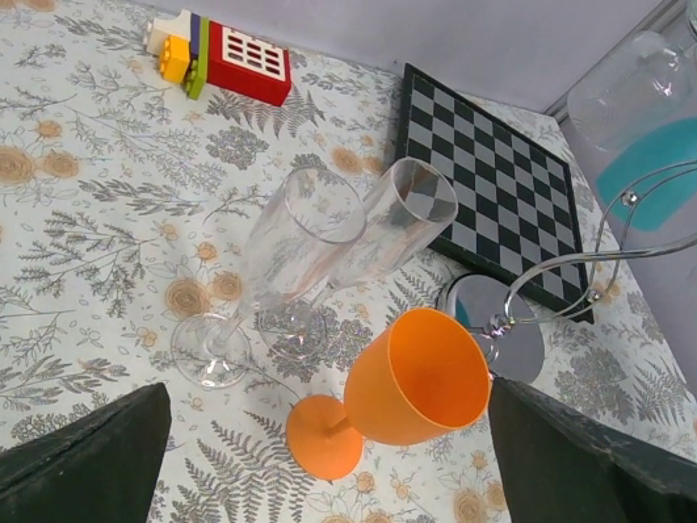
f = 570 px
Looking at the gripper camera image, is the orange goblet wider than 50 mm?
[A] No
[B] Yes
B
If someone slid the black-and-white checkered board located at (515, 229) over to the orange goblet, would it travel up or down in the frame?
[A] down
[B] up
A
The orange goblet stays put; to reach it, must the black-and-white checkered board located at (515, 229) move farther from the camera or closer to it?
[A] closer
[B] farther
A
